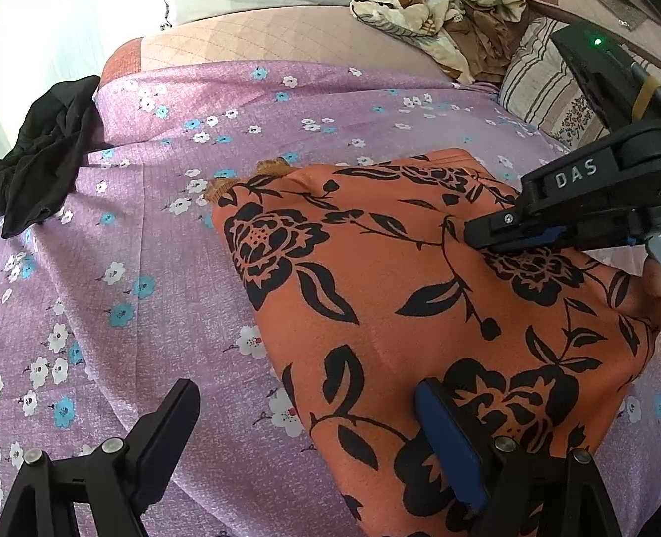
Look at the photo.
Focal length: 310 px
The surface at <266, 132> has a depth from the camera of 37.4 centimeters.
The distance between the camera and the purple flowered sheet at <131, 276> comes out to 19.9 centimeters.
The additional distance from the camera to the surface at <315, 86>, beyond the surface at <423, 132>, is 6.3 centimeters.
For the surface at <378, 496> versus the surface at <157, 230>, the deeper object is the surface at <157, 230>.
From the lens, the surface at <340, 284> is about 13.2 centimeters away.
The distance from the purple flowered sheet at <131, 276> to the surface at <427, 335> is 21.0 centimeters.
